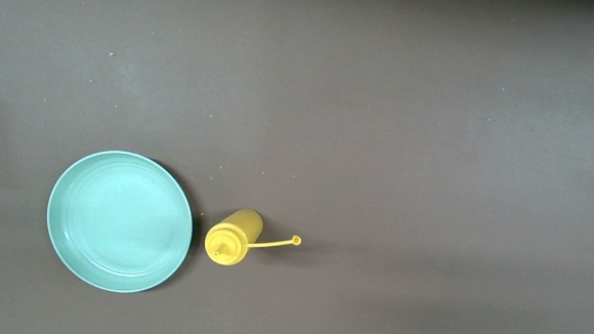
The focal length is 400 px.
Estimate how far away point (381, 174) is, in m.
0.564
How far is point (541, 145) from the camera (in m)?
0.564
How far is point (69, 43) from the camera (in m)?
0.530
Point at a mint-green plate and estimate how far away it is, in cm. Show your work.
Location: (118, 211)
Opposite edges: (68, 169), (172, 273)
Size in pixels = sqrt((172 - 68)^2 + (273 - 169)^2) = 147 px
Real size ≈ 19.8 cm
Distance = focal length * real size / size in pixels = 400 * 19.8 / 147 = 53.9 cm
